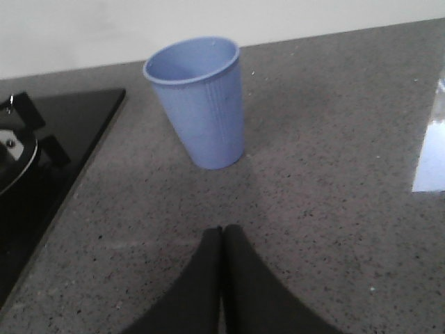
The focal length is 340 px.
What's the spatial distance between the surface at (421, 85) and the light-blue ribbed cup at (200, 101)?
257 millimeters

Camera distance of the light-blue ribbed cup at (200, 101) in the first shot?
273 millimeters

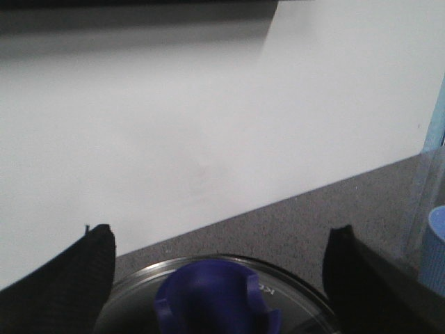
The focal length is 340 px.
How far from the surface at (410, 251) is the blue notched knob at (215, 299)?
384 millimeters

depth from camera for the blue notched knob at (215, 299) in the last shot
178 millimeters

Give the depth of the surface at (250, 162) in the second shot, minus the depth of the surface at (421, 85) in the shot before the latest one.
114 millimeters

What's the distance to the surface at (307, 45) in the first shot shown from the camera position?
495 millimeters

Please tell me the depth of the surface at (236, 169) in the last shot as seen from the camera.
481 millimeters

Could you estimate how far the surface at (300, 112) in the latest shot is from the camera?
492 millimeters

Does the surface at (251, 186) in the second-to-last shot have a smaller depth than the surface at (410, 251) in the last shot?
Yes

